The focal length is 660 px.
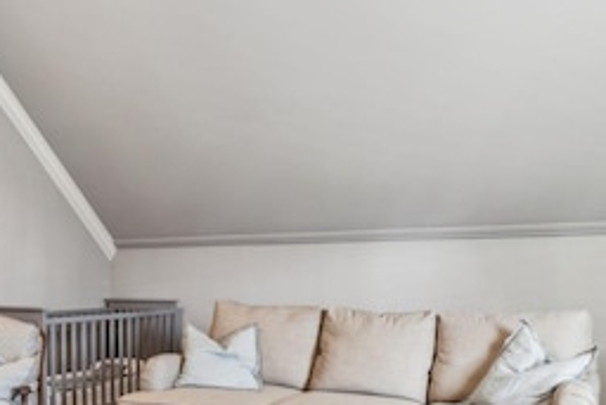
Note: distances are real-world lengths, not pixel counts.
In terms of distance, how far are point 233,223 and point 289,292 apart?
69 centimetres

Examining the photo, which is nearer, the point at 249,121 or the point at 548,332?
the point at 548,332

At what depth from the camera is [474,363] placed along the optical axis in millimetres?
3440

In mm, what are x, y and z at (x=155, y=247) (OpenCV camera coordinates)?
(-1274, 405, 5651)

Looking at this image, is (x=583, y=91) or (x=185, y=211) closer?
(x=583, y=91)

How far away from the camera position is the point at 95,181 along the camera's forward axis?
527cm

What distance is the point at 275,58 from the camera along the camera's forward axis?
153 inches

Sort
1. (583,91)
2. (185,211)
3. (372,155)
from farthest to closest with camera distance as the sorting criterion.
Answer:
(185,211) > (372,155) > (583,91)

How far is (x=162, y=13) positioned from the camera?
3.93 m

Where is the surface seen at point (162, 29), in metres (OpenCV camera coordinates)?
(-0.83, -0.99, 4.00)

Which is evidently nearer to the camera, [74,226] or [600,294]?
[600,294]

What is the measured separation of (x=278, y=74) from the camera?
3.97m

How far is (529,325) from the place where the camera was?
3.37m

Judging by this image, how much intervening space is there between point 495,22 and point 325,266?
7.20ft

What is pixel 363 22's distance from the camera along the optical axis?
3.56 metres

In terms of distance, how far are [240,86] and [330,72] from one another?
1.97 ft

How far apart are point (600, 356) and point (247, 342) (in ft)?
7.07

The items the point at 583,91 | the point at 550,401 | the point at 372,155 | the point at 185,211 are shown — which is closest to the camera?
the point at 550,401

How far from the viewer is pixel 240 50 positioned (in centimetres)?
393

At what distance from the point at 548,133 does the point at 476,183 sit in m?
0.55

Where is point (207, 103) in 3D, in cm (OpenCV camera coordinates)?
(-61, -61, 430)

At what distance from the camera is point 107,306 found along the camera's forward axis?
5.68 metres

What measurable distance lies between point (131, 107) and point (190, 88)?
1.74 feet
